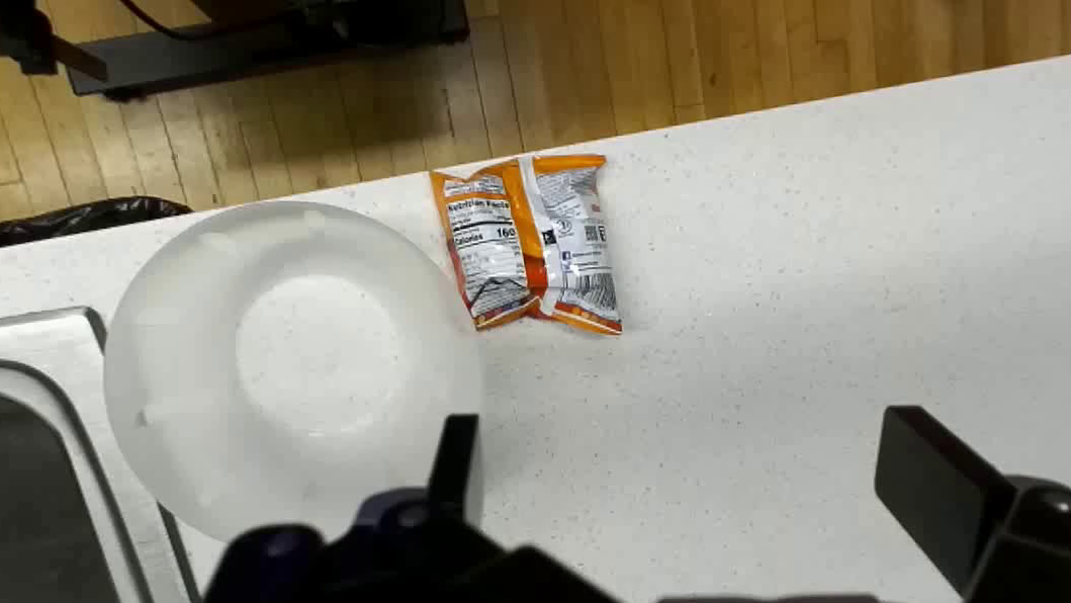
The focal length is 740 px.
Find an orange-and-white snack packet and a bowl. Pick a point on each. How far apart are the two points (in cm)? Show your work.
Orange-and-white snack packet: at (536, 242), depth ≈ 45.5 cm
Bowl: at (182, 395), depth ≈ 46.0 cm
Gap in the image plane ≈ 23.9 cm
Depth gap = 46.0 - 45.5 = 0.5 cm
Distance = sqrt(gap in the image plane^2 + depth gap^2) = sqrt(23.9^2 + 0.5^2) = 23.9 cm
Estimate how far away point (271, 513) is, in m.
0.461
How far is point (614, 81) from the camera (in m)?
1.313
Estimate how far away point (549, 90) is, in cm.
129.6
